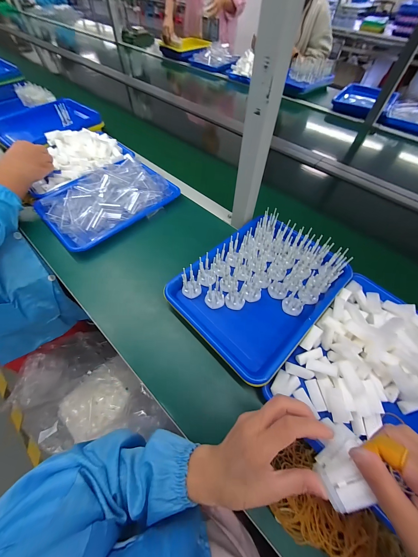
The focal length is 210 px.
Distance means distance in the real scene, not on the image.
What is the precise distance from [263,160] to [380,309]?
365mm

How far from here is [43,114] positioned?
2.838 ft

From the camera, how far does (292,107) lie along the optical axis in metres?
1.584

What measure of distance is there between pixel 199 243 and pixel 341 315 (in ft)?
1.256

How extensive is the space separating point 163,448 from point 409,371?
1.245ft

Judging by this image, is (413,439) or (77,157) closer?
(413,439)

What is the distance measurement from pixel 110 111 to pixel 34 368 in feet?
5.749

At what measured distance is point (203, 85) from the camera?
1907mm

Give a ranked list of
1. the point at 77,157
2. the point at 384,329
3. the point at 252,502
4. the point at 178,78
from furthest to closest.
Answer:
the point at 178,78
the point at 77,157
the point at 384,329
the point at 252,502

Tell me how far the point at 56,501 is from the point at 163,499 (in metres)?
0.108

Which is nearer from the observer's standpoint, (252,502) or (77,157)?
(252,502)

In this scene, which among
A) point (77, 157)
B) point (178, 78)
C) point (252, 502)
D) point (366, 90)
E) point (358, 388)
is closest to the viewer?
point (252, 502)

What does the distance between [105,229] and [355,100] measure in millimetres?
1535

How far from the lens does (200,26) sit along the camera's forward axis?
5.382ft

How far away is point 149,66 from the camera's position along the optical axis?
1.925 metres

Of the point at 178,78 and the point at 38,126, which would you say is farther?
the point at 178,78

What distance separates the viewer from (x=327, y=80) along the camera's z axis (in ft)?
4.185

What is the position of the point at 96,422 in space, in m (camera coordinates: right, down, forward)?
(-0.432, 0.553, 0.814)

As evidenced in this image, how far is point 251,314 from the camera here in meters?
0.420

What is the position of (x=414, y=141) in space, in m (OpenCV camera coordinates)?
(1.059, -0.708, 1.093)

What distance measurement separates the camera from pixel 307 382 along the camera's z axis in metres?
0.356

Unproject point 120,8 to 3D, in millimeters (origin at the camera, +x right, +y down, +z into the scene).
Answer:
(-701, -2128, 1671)

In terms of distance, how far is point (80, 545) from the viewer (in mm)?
179
